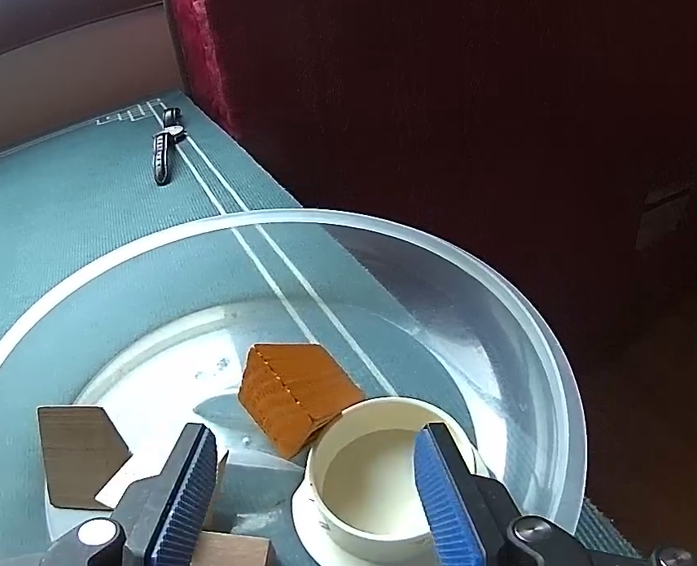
**How far does the spot at (387,560) sit from the spot at (133,395) in centimetres? Use a full sentence.**
distance from the spot at (133,395) to the spot at (387,560) is roughly 12.9 centimeters

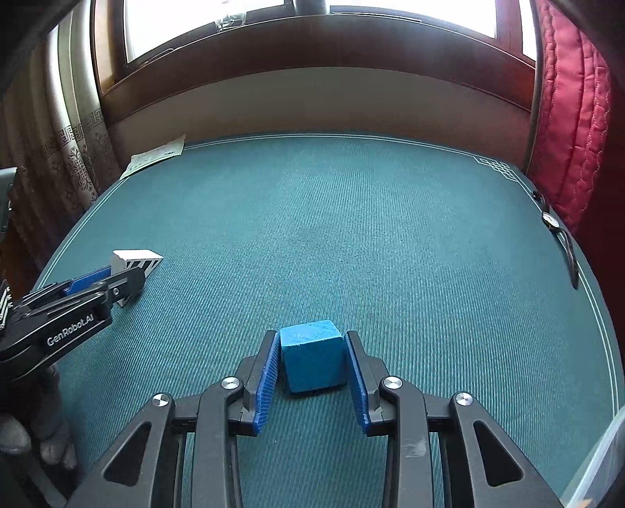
**How far does the spot at (148,174) sit from the spot at (190,281) in centimetres? Use a full sentence.**
distance from the spot at (190,281) to the spot at (148,174) is roughly 30.7 centimeters

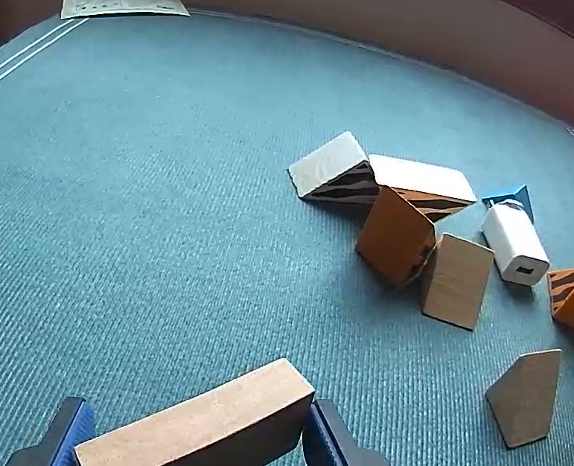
**How far does the spot at (472,115) sit from the spot at (326,115) in centimetres? Use a full sentence.**
distance from the spot at (326,115) to the spot at (472,115) is roughly 19.4 centimeters

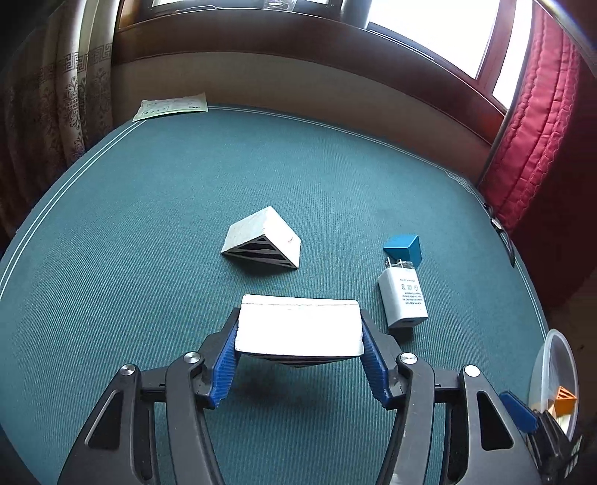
**How far does the spot at (128,110) sit from the spot at (203,334) in centimetres? Use a full sentence.**
distance from the spot at (203,334) to the spot at (128,110) is roughly 63.0 centimeters

